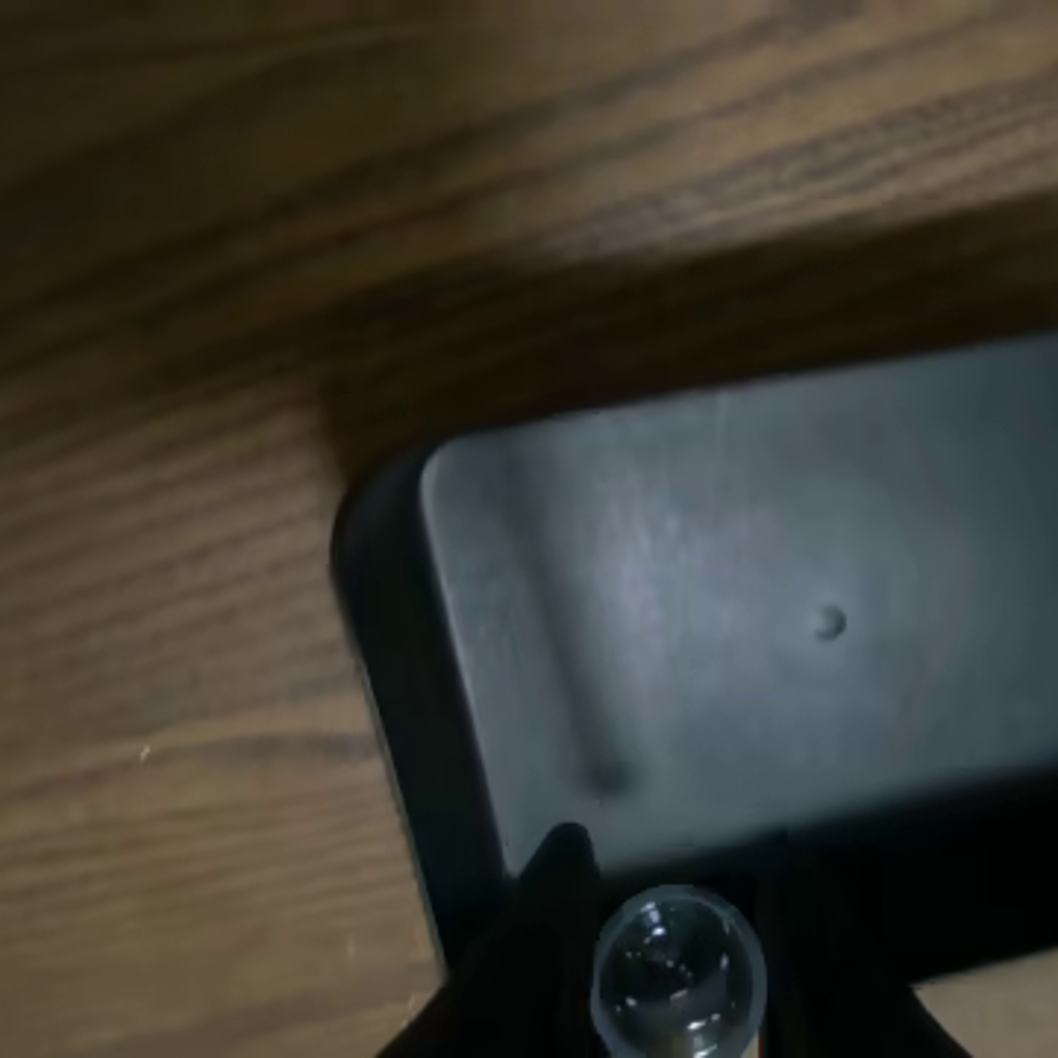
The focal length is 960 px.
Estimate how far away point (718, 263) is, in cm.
18.7
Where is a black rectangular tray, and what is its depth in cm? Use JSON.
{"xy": [880, 612], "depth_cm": 21.5}
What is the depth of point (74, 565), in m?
0.182
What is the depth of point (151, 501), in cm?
18.1
